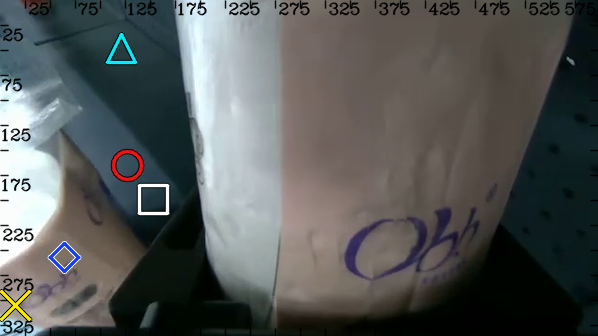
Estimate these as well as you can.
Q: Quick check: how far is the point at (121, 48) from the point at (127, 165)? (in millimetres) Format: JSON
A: {"result_mm": 326}
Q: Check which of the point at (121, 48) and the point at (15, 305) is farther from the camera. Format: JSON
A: {"result": "point at (121, 48)"}
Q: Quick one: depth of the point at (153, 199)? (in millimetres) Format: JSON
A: {"result_mm": 394}
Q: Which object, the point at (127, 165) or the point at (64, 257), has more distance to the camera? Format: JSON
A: {"result": "point at (127, 165)"}
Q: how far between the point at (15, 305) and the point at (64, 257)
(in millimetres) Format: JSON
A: {"result_mm": 31}
